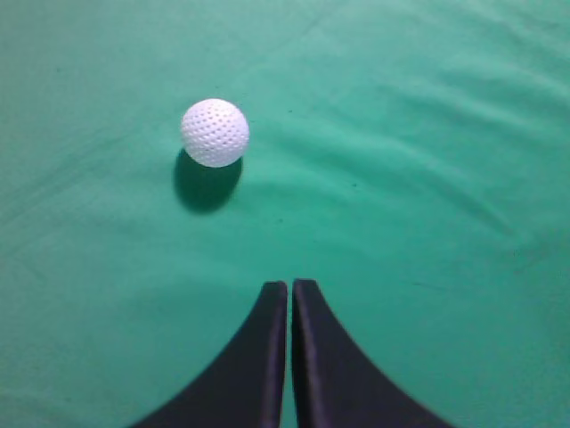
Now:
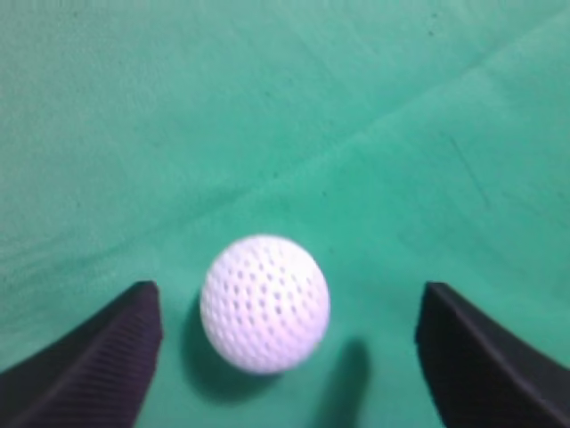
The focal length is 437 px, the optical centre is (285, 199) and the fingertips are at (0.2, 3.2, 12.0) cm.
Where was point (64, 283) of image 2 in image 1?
[104, 154]
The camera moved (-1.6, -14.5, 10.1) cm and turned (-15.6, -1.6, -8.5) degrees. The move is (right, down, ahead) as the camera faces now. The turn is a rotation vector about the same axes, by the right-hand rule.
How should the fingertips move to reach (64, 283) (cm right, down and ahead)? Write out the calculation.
In image 1: (104, 154)
Lens distortion: small
Without the rotation = (104, 154) rotated by (15.6, 1.6, 8.5) degrees = (123, 1)
Shift in y = 1 - 283 = -282 px
Pixels from centre = 1 - 199 = -198 px
Depth = (focal length · move down - pixels from centre · move ahead) / shift = (437 · (-14.5) - (-198) · 10.1) / (-282) = (-6336.5 - (-1999.8)) / (-282) = -4336.7 / (-282) = 15.4 cm
Right of the camera = (x - centre x) · depth / focal length = (64 - 285) · 15.4 / 437 = -7.8 cm
Down from the camera = (y - centre y) · depth / focal length = (283 - 199) · 15.4 / 437 = 3.0 cm
Offset = (right, down, depth) - fingertips = (-7.8, 3.0, 15.4) - (0.2, 3.2, 12.0) = (-8.0, -0.2, 3.4) cm
Between the fingers? no
